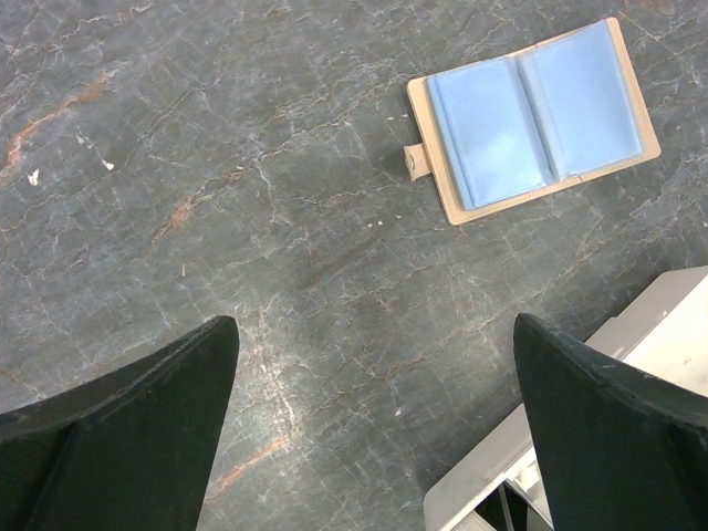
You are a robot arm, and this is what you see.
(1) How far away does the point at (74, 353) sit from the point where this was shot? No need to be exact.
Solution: Approximately 0.32 meters.
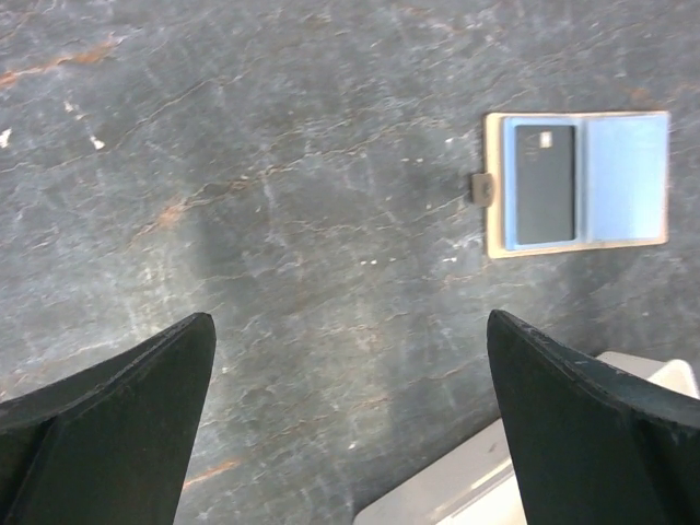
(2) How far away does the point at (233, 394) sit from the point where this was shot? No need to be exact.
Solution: Approximately 0.31 meters.
